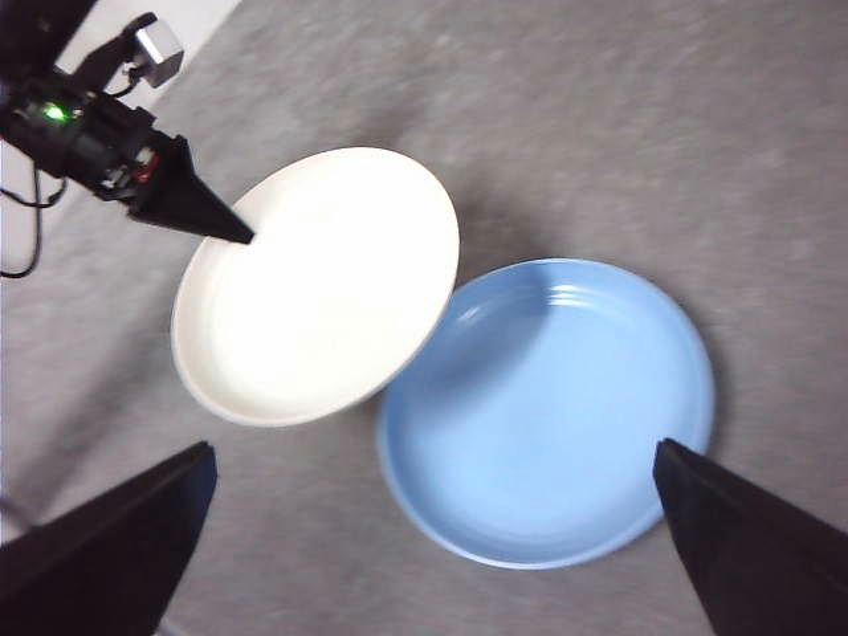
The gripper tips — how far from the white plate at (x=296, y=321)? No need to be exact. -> Approximately 11 inches.
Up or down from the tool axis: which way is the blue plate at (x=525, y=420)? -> Down.
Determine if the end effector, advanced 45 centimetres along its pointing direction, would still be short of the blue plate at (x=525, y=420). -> No.
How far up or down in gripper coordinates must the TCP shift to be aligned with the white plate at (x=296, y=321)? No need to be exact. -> Down 3 inches.
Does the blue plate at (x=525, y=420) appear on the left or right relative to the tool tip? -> Right.
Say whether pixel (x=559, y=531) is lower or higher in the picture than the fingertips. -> Lower.
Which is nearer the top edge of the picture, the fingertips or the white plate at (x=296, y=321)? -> The white plate at (x=296, y=321).
